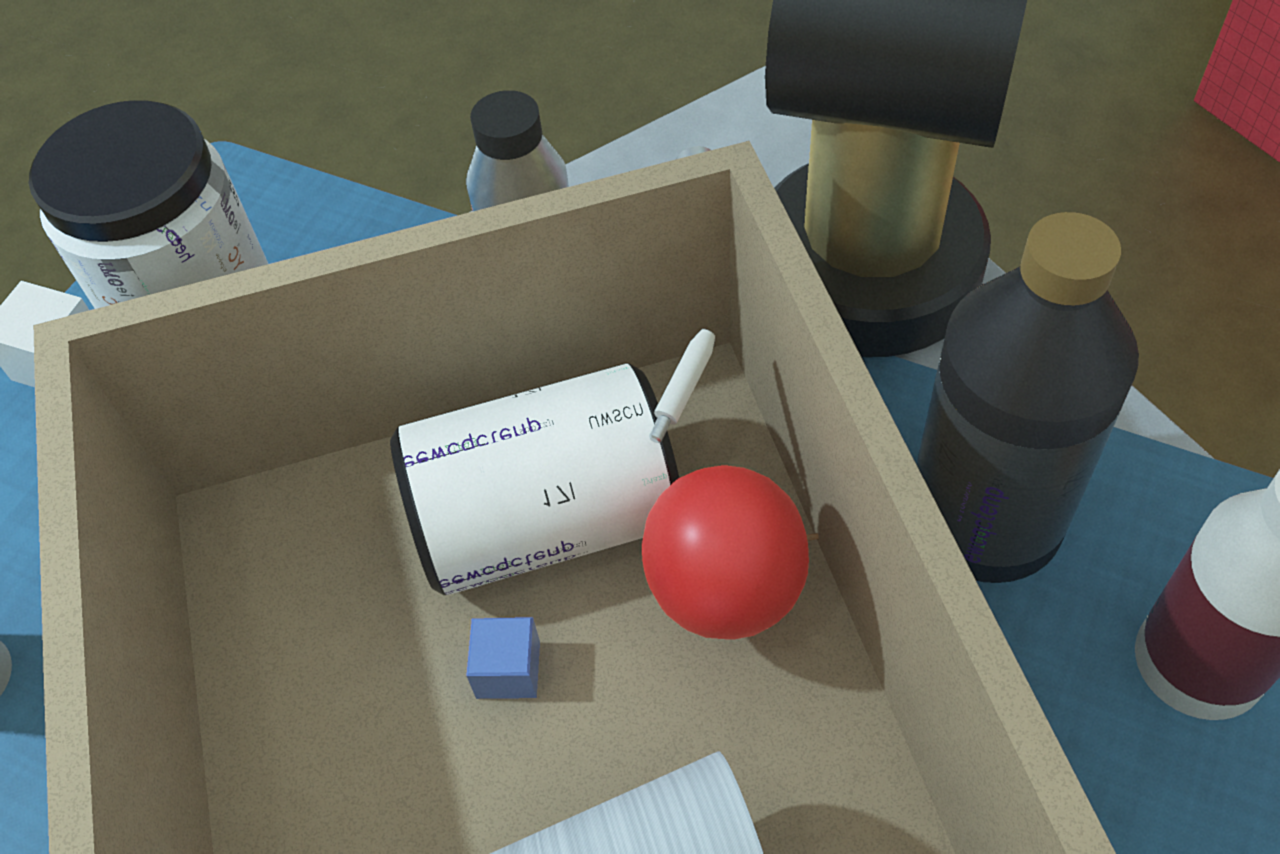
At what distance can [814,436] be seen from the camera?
51.3 centimetres

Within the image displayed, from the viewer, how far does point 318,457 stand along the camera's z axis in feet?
1.97

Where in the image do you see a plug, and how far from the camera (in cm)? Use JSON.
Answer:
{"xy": [682, 384], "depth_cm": 51.1}

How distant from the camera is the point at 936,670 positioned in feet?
1.44

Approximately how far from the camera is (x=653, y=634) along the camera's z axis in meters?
0.54

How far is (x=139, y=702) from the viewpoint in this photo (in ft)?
1.51

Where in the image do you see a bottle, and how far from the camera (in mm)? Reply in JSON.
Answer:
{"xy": [1028, 398], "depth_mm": 443}

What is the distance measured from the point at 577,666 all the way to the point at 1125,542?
244mm

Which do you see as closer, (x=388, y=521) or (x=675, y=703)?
(x=675, y=703)

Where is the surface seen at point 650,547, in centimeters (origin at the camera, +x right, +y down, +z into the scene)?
(0.4, 4.6, 48.7)

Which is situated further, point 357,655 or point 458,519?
point 357,655

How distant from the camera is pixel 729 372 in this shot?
61.3cm

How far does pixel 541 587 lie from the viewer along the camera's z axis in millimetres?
553

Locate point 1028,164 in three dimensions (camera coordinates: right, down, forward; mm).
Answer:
(555, -375, 1806)

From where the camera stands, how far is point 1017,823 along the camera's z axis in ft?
1.31

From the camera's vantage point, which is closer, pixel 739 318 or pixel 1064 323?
pixel 1064 323

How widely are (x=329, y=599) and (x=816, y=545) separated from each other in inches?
8.48

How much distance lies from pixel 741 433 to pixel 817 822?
0.602 feet

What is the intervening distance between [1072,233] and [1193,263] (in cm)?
140.4
